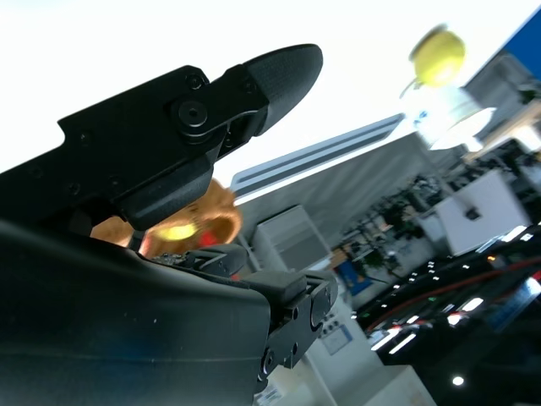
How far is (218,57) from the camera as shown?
0.918 feet

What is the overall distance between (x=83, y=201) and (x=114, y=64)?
20.5 cm

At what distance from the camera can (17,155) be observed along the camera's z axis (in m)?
0.250

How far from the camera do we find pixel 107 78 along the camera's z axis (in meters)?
0.236

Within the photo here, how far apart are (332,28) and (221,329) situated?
0.335 meters

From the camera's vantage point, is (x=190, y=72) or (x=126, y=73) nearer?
(x=190, y=72)

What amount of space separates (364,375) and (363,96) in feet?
13.136

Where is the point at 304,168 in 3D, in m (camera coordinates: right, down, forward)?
(0.062, -0.071, 0.647)

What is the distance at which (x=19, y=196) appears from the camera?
6.1 centimetres

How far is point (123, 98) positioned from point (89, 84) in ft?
0.646

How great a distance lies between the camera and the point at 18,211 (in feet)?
0.198

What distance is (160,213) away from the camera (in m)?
0.076

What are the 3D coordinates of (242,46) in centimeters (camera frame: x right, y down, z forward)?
(-2.6, -13.6, 28.4)

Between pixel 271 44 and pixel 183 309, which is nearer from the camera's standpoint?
pixel 183 309

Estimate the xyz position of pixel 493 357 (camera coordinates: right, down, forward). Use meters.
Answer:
(2.258, 1.557, 3.374)

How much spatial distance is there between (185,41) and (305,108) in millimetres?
226

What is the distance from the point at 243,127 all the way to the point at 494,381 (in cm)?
417.7

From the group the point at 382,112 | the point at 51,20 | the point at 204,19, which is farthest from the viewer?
the point at 382,112

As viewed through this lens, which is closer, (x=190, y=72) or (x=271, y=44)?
(x=190, y=72)

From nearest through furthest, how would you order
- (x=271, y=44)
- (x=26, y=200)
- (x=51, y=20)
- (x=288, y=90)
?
(x=26, y=200), (x=288, y=90), (x=51, y=20), (x=271, y=44)

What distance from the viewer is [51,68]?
0.207 meters

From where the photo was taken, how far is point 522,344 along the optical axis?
3.250 meters

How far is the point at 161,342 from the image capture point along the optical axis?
0.206ft
